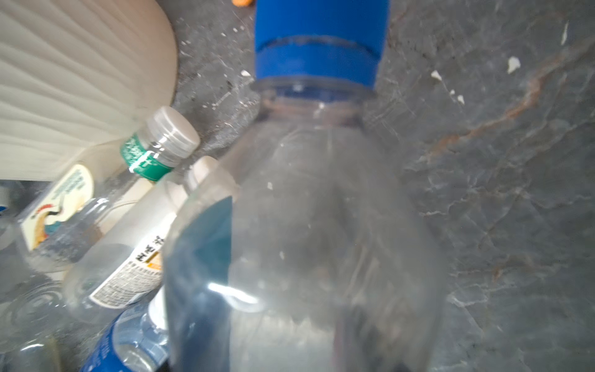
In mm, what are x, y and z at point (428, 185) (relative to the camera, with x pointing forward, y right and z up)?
(154, 107, 0)

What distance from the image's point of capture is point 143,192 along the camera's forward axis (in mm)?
178

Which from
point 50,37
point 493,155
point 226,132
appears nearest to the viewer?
point 50,37

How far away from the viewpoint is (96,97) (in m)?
0.157

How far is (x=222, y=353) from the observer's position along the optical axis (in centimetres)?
6.2

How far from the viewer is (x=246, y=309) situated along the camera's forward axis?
0.067 m

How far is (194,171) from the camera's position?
0.492 ft

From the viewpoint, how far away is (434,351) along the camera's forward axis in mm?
144

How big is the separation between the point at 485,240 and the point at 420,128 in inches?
3.34

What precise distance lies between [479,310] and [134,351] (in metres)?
0.233

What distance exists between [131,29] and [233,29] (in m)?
0.089

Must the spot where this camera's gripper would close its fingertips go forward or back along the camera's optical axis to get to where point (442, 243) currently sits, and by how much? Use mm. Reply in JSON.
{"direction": "forward", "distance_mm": 54}

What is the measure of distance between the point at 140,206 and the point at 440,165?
0.223m

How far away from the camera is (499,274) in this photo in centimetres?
13.9

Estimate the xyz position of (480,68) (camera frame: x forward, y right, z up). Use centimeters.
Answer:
(15.3, 14.4, 8.0)

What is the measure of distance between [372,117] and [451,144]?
0.059 metres

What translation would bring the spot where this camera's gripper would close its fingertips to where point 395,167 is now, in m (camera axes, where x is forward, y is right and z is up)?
(0.066, 0.087, 0.064)

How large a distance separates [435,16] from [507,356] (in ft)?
0.756

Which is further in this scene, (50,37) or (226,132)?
(226,132)

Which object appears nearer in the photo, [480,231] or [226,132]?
[480,231]

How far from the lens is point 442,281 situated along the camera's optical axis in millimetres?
146

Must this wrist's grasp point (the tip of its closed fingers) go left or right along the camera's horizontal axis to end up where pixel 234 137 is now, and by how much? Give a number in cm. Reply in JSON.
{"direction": "left", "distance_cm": 4.7}

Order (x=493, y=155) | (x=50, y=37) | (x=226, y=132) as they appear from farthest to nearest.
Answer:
1. (x=226, y=132)
2. (x=493, y=155)
3. (x=50, y=37)

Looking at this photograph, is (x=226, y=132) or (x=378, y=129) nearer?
(x=378, y=129)

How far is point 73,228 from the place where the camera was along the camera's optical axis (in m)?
0.163

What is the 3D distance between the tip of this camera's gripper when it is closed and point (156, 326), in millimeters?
112

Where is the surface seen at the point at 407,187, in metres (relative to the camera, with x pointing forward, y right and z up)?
(0.158, 0.093, -0.001)
